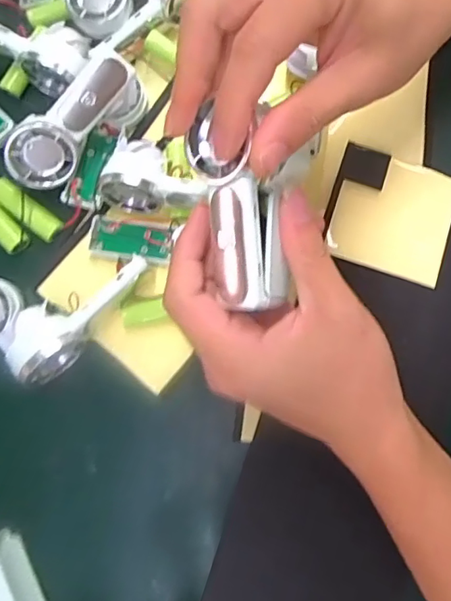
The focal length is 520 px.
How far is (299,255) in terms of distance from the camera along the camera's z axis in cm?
24.6

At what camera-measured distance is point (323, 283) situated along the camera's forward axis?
247mm

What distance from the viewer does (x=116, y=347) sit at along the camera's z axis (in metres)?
0.34

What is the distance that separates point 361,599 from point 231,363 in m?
0.23

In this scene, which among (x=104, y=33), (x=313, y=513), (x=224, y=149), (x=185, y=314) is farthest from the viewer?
(x=313, y=513)

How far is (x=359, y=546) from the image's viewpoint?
39.0 centimetres

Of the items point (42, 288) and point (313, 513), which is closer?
point (42, 288)

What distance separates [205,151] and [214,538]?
0.767 feet

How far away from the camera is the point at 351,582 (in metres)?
0.38

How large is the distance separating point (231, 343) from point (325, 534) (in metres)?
0.23

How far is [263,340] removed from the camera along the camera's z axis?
0.23 m

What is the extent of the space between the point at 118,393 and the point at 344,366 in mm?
187

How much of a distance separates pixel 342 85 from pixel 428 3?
0.185ft

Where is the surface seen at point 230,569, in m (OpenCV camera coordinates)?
(0.007, 0.163, 0.362)

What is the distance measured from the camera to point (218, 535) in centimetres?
34.2

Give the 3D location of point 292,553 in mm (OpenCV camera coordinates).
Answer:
(48, 164, 381)

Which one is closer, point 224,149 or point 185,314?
point 224,149

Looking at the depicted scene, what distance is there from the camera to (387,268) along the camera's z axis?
1.076ft

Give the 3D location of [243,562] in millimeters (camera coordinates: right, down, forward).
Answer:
(15, 162, 367)

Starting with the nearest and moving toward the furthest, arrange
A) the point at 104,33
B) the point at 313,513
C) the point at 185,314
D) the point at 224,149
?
the point at 224,149, the point at 185,314, the point at 104,33, the point at 313,513

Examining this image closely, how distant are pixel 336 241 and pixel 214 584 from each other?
221 mm

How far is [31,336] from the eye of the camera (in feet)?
1.03

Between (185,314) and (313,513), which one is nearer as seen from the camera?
(185,314)
